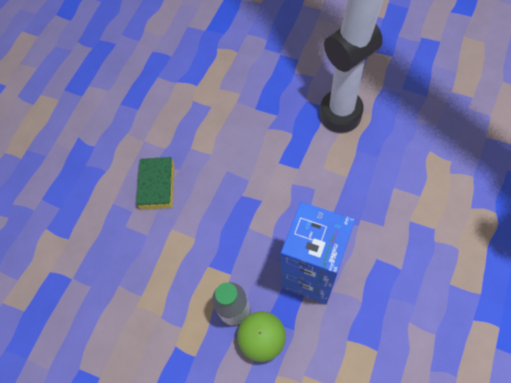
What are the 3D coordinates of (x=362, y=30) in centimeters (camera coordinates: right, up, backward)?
(14.8, 22.3, -68.5)

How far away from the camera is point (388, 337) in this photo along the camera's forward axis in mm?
760

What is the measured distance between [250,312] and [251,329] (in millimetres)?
73

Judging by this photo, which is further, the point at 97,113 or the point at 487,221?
the point at 97,113

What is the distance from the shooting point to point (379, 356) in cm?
74.9

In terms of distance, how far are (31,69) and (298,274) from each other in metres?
0.72

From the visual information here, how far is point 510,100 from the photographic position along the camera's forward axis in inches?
36.17

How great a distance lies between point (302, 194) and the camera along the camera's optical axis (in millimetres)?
867

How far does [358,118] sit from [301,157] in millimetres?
124

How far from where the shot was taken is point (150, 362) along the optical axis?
766mm

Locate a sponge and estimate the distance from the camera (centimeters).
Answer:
(156, 183), 86.3 centimeters

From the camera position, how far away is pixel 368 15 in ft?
2.15

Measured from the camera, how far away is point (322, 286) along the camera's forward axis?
696mm

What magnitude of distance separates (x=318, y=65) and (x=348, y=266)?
411mm

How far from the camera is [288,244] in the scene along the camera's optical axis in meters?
0.63

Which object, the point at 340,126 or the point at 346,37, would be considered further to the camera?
the point at 340,126

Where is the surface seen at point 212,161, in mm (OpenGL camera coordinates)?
(-78, 55, -905)

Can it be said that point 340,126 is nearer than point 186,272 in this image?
No
